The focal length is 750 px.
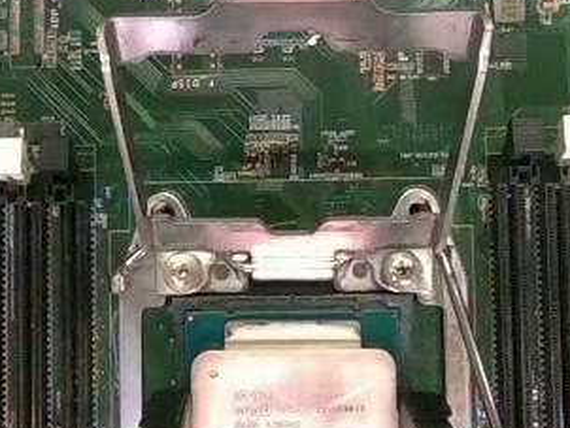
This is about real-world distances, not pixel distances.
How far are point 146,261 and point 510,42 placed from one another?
0.305 ft

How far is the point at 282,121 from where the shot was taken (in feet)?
0.543

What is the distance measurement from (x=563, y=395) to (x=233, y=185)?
0.274 feet

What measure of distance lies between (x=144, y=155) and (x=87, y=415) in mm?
58

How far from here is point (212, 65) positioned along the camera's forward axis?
165 millimetres

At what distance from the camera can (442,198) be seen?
0.545ft

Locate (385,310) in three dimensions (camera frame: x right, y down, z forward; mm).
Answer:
(21, 20, 162)

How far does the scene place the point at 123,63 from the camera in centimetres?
16.2

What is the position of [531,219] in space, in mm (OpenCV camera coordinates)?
(53, 1, 164)

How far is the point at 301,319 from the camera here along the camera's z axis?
0.161 meters

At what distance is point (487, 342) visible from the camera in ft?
0.546

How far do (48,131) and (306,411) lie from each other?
82 mm

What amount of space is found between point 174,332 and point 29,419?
3.8cm

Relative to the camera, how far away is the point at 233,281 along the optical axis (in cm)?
16.2

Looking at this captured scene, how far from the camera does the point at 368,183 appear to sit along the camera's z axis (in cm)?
16.6

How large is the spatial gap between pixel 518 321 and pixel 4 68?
0.126m

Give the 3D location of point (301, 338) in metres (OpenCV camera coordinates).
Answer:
(0.003, 0.026, 0.160)

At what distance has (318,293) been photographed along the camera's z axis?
16.3 cm
